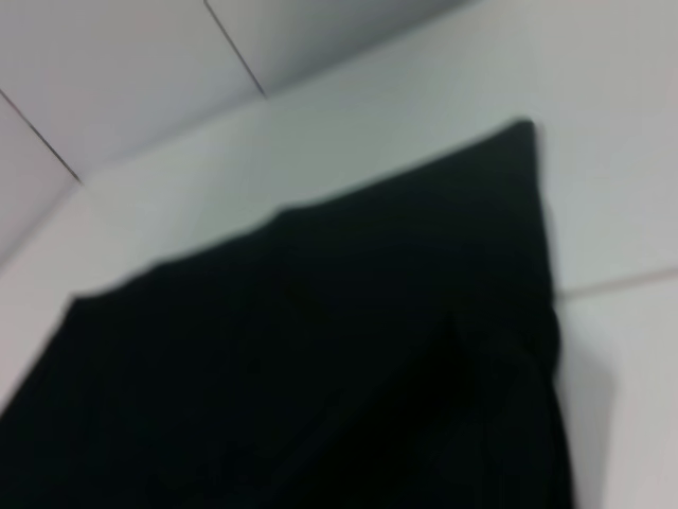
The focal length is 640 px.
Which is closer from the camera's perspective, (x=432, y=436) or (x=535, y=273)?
(x=432, y=436)

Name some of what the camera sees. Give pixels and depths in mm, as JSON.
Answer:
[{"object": "shirt", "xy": [350, 372], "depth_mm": 405}]

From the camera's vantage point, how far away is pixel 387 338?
16.22 inches

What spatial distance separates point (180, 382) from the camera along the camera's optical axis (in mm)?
502

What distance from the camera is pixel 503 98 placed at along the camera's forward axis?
59.7 centimetres

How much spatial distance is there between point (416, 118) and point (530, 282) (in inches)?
12.49

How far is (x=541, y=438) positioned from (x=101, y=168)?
40.74 inches

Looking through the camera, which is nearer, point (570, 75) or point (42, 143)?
point (570, 75)

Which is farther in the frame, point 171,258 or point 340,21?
point 340,21

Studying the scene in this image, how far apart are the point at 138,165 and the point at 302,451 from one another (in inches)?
31.88

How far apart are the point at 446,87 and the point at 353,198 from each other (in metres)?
0.186

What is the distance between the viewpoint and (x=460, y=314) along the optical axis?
393 mm

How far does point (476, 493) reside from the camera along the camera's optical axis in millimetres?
297

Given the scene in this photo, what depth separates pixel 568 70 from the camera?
1.876ft

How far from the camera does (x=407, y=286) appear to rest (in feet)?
1.457

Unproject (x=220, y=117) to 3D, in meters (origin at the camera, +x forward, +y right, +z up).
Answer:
(1.034, -0.199, 0.224)

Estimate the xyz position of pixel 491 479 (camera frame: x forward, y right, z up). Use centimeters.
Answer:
(29.9, 6.7, -10.3)

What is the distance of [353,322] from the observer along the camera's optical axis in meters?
0.444
